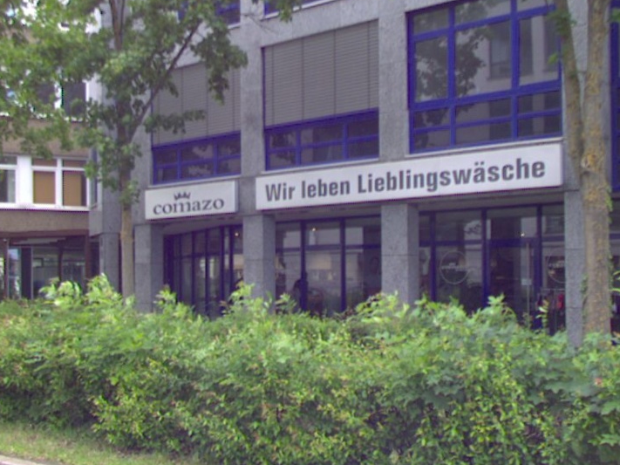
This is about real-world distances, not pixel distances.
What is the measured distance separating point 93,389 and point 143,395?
60 centimetres

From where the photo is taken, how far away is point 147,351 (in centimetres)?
800

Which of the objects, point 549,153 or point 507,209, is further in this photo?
point 507,209

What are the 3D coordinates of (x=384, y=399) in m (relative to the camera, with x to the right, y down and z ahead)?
(0.50, 1.10, 5.87)

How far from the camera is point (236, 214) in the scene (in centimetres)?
1986

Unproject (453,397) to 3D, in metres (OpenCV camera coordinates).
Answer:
(0.89, 1.00, 5.47)

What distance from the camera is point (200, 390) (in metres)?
7.53

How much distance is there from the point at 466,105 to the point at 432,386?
1176cm

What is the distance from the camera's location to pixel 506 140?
16.1 metres

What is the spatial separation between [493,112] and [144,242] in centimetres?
966

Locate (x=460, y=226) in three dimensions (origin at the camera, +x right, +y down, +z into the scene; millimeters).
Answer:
(3684, -134, 21752)

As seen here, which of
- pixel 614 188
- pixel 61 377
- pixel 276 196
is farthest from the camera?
pixel 276 196

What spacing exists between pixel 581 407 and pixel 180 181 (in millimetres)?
16922

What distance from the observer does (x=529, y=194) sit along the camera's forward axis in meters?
15.9

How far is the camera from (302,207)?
60.8 ft

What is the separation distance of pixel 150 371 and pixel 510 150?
9.80 metres

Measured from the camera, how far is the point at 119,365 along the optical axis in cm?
758

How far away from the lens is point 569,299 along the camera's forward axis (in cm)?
1756

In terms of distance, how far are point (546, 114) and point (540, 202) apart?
3026mm

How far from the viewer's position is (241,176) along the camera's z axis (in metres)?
19.9

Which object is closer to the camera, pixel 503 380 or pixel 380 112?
pixel 503 380

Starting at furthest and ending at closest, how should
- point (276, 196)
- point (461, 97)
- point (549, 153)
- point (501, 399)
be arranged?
1. point (276, 196)
2. point (461, 97)
3. point (549, 153)
4. point (501, 399)

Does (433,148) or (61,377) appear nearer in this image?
(61,377)
